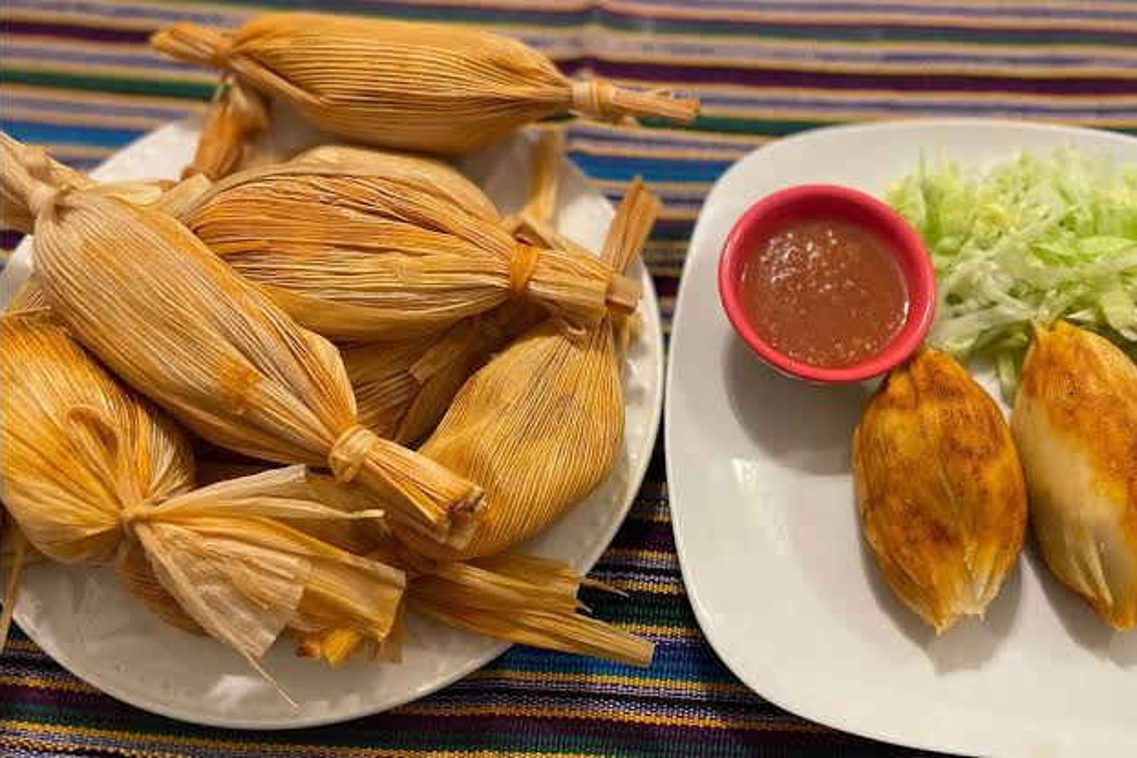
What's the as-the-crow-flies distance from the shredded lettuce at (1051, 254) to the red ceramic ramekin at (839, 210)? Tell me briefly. Straight line: 3.2 inches.
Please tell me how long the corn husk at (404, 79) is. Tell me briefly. Probably 7.7 inches.
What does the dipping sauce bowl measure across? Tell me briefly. 3.1 inches wide.
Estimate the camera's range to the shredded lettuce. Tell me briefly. The depth is 17.8 inches.
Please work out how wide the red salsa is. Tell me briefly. Something like 2.4 inches.
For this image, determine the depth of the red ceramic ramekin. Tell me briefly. 17.4 inches from the camera.
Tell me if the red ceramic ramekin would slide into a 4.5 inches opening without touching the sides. Yes
